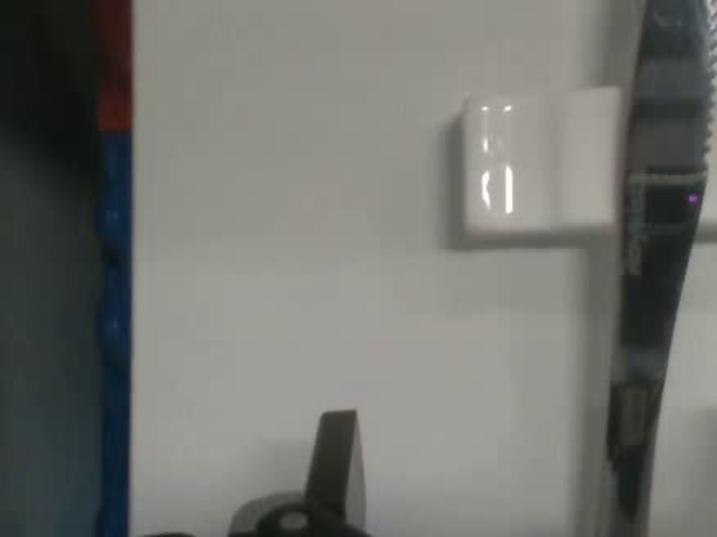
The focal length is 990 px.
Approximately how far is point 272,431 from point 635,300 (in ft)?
0.297

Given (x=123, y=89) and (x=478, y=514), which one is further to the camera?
(x=123, y=89)

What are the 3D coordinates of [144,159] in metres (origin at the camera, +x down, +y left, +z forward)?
(-0.027, 0.053, 0.251)

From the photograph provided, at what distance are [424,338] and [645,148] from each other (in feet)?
0.217

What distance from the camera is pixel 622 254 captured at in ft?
0.718

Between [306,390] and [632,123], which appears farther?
[306,390]

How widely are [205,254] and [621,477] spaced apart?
0.365 ft

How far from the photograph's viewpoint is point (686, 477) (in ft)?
0.717

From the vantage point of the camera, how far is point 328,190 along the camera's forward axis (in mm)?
241

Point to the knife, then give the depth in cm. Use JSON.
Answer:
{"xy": [665, 198], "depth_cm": 21.2}

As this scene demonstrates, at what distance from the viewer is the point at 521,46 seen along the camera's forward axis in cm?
23.3

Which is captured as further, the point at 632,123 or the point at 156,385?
the point at 156,385

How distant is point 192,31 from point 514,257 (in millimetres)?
99

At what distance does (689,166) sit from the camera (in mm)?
211

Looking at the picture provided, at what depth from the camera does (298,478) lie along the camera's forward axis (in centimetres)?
23.6

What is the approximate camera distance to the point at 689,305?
221mm

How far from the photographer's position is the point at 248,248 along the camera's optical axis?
244mm

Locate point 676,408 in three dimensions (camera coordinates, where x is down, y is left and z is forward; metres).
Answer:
(0.031, -0.071, 0.220)
